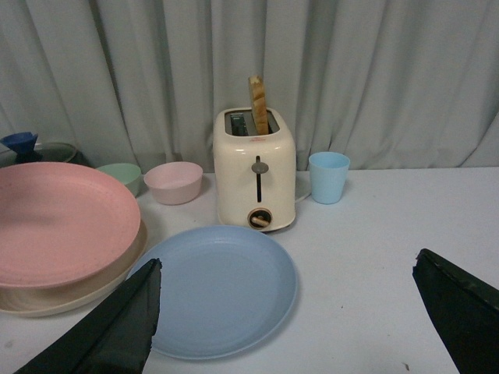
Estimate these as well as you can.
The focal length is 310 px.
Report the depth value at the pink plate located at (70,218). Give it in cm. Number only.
45.0
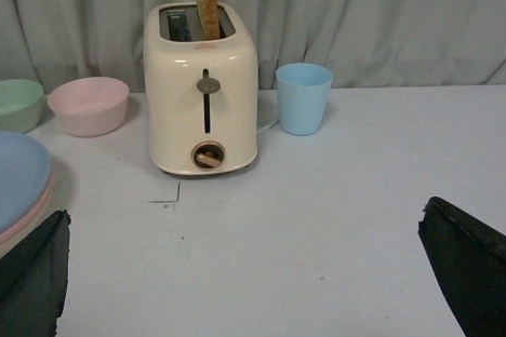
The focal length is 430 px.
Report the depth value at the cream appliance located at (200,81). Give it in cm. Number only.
43.3
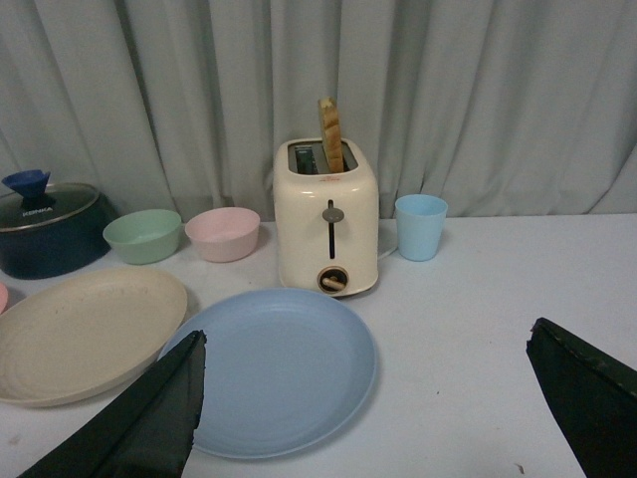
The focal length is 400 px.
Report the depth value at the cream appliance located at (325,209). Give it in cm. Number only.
44.2
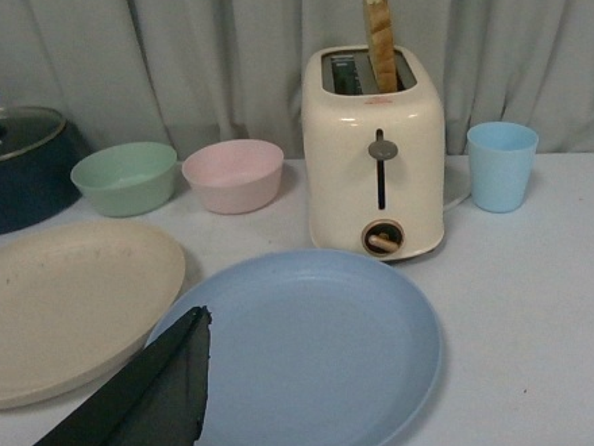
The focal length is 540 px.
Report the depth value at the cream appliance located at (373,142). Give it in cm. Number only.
44.2
